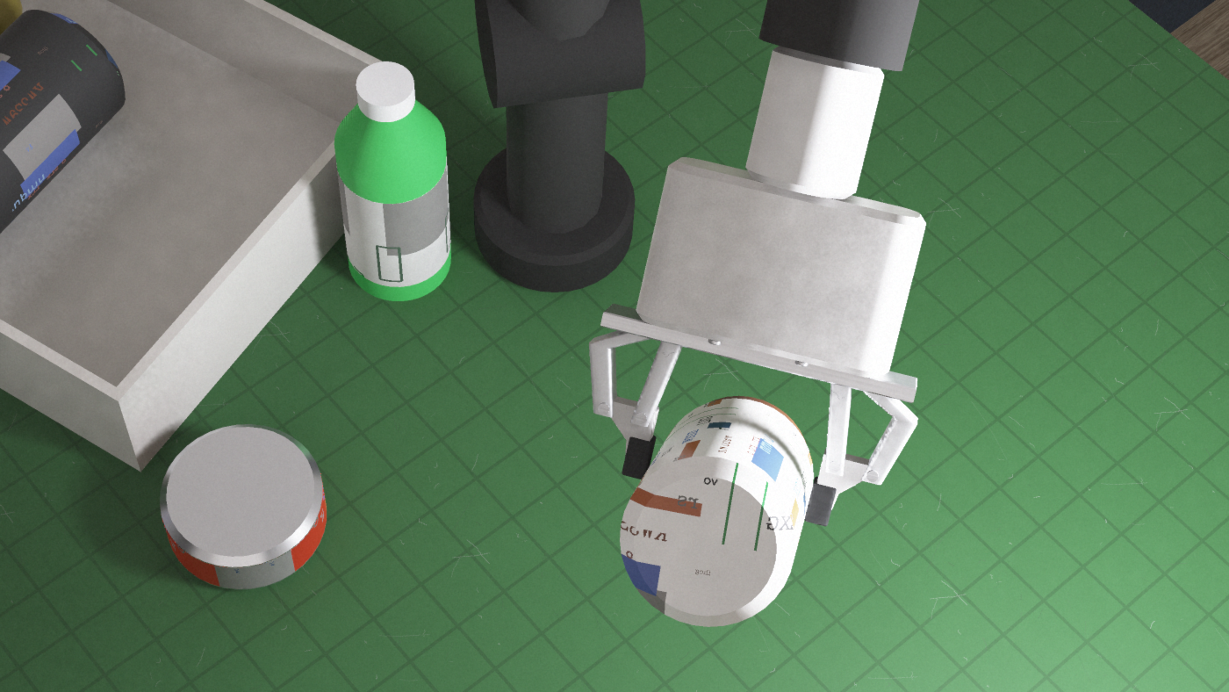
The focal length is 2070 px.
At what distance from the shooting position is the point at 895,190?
1.251 metres

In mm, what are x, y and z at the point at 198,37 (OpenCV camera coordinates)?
(-256, -190, 1274)

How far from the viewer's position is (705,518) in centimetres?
74.7

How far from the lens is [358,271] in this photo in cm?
118.4

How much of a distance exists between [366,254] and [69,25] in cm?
22.1

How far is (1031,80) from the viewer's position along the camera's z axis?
1.301 metres

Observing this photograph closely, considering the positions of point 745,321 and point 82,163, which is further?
point 82,163

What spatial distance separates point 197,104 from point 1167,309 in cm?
59.3

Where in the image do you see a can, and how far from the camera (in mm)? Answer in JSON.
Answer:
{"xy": [243, 507], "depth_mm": 1080}

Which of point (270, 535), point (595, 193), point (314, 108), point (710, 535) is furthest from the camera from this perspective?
point (314, 108)

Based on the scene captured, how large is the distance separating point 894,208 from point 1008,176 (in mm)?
495

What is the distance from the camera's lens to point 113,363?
116.1 centimetres

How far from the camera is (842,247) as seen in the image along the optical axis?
2.531 ft

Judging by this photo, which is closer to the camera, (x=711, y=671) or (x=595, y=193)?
(x=711, y=671)

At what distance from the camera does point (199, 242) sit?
1207 mm

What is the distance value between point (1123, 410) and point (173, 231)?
55.7cm

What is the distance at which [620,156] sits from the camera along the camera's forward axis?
4.121 ft

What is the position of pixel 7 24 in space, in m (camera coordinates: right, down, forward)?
(-0.362, -0.192, 1.235)
